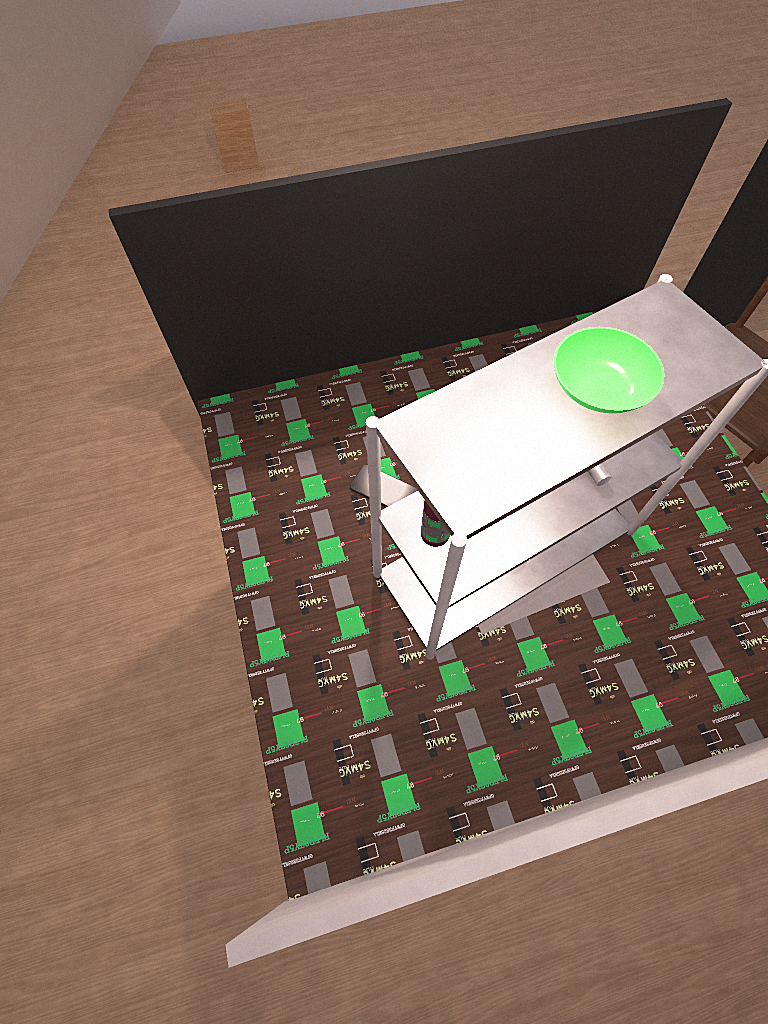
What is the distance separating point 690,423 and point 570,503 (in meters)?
0.604

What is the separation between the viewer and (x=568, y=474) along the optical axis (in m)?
0.722

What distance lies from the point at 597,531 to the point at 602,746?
42.4cm

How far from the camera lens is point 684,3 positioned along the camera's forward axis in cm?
432.0

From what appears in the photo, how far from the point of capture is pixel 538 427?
75.5 centimetres

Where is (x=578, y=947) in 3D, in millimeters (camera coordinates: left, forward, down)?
(-555, 1692, 1243)

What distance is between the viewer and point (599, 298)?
1.522 meters

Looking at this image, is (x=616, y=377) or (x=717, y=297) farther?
(x=717, y=297)

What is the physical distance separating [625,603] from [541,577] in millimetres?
173

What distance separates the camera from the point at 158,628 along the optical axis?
213.4 cm

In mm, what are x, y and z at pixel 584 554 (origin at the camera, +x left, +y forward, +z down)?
(-411, 1217, 87)

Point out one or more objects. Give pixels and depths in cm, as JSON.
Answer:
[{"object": "bowl", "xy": [608, 370], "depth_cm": 79.4}]

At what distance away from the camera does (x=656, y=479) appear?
1009 millimetres

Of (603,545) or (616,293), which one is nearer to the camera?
(603,545)

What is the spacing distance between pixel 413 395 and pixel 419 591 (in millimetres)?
506

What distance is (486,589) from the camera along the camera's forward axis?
118.1 cm

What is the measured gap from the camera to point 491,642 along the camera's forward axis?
114.7 centimetres
